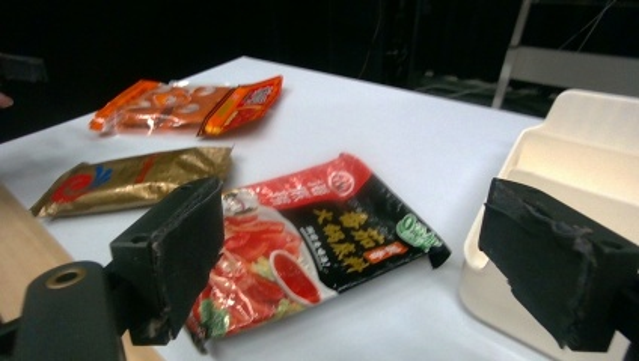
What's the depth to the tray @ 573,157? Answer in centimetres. 29.8 cm
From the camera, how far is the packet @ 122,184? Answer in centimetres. 33.5 cm
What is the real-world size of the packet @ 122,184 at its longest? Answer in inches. 7.5 in
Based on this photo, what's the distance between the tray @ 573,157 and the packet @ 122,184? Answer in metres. 0.437 m
